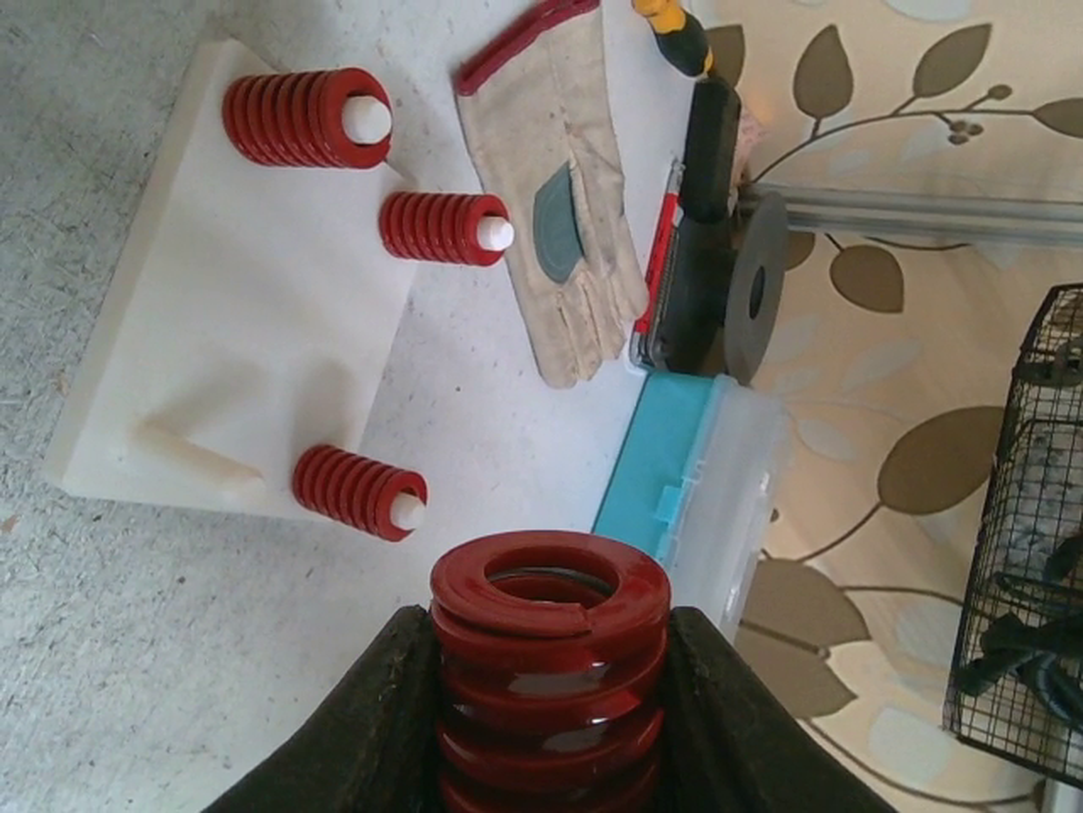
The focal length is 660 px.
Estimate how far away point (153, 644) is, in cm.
26.1
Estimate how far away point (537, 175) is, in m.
0.40
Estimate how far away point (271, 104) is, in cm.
21.2
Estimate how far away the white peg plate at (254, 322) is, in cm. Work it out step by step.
Actual size: about 11.8 cm
Opposite edges: (121, 255), (389, 355)
Apparent size = sqrt((389 - 121)^2 + (355 - 255)^2) = 286 px
Depth = focal length * actual size / apparent size = 660 * 11.8 / 286 = 27.2 cm
